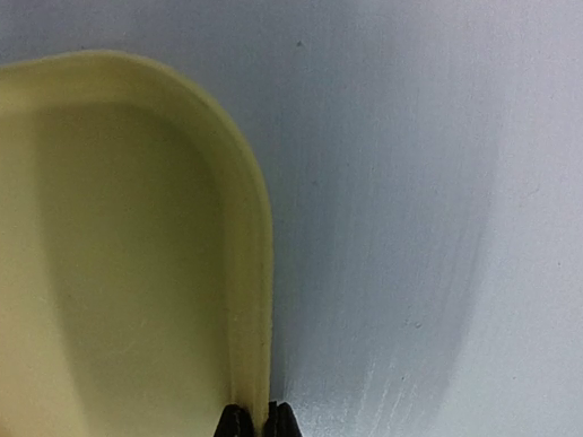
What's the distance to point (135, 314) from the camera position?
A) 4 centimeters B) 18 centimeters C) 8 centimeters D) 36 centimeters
C
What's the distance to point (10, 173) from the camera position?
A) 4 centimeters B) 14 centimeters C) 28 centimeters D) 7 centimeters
D
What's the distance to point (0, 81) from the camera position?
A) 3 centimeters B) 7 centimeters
B
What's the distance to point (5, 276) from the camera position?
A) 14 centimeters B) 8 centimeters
B
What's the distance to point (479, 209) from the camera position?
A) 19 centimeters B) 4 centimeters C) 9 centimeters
C
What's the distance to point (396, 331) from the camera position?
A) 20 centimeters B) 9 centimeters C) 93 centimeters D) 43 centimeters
B
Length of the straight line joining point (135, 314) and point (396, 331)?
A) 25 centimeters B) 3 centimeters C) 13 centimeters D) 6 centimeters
D
